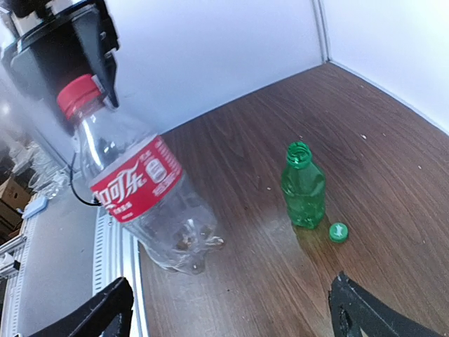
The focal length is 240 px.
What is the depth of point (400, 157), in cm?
38.3
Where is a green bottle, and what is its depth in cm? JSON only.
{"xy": [303, 178], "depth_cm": 28.4}
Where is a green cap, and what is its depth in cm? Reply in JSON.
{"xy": [339, 231], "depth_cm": 32.8}
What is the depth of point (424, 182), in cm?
32.9
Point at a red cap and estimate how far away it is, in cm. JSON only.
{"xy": [81, 90], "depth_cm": 12.1}
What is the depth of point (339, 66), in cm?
67.5
